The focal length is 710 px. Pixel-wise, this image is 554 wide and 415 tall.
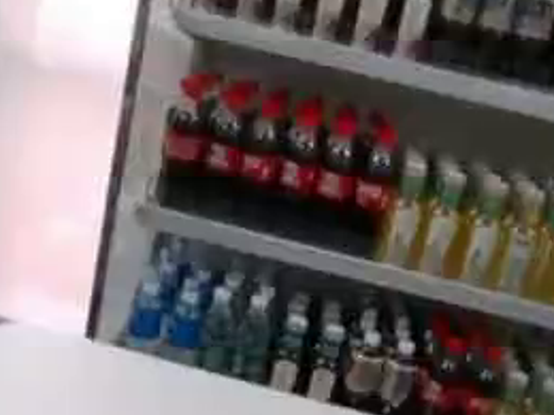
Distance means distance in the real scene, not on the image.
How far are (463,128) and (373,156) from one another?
0.386 metres

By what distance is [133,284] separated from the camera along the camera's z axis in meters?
1.390

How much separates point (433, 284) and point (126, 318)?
59.8cm

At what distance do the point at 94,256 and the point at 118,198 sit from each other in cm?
85.7

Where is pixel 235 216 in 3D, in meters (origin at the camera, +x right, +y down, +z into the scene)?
(-0.080, 0.019, 1.338)

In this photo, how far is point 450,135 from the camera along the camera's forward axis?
62.71 inches

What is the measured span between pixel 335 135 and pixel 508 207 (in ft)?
1.141

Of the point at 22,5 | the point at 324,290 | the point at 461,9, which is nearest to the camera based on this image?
the point at 461,9

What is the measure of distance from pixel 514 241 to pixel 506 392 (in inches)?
11.60

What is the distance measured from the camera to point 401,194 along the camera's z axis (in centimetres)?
130.7

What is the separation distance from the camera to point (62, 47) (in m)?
1.937

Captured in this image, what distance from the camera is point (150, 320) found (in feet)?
4.439

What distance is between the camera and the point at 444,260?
4.312 feet

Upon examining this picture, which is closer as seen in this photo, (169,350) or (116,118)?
(169,350)

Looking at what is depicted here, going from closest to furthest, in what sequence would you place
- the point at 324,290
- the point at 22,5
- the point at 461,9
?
the point at 461,9 < the point at 324,290 < the point at 22,5

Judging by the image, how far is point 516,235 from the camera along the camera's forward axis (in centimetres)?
128.3

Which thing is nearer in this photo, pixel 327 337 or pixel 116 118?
pixel 327 337

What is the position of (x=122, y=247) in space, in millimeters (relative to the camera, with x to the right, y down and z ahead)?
(-291, 78, 1315)

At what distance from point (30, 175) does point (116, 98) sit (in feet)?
1.122

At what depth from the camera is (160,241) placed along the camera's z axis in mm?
1628

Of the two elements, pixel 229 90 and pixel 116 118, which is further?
pixel 116 118

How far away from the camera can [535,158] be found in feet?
5.253

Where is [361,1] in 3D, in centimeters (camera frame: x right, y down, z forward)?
(14.6, -35.8, 127.0)
